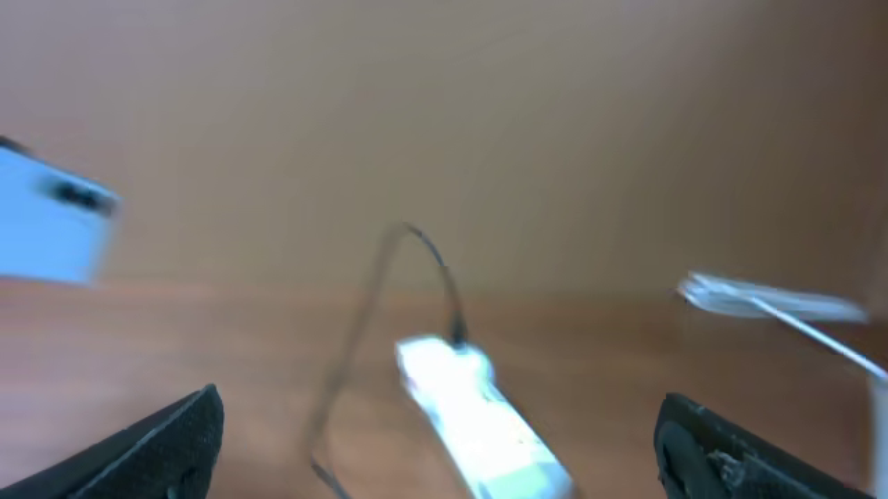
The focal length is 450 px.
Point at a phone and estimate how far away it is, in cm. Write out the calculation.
Pixel: (50, 228)
Endpoints: (49, 280), (59, 169)
Apparent size = √((59 - 49)² + (280 - 169)²) = 111 px
Real size ≈ 7.2 cm
Distance = focal length × real size / apparent size = 450 × 7.2 / 111 = 29.2 cm
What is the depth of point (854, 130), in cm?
57.3
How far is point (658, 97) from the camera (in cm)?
57.2
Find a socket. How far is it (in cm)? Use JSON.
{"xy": [472, 415], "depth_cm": 37.0}
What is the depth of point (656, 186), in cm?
61.0
